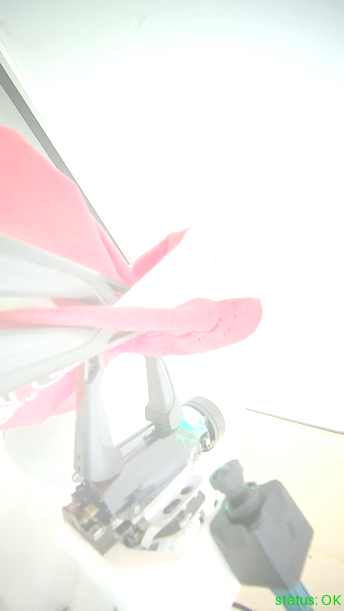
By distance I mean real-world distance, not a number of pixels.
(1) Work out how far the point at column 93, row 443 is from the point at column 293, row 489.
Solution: 67.2in
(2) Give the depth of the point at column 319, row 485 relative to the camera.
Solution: 50.8in
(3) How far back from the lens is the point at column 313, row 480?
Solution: 51.9in
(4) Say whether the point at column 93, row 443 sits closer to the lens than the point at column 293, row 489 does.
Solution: yes
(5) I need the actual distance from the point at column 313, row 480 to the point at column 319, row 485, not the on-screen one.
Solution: 1.6in
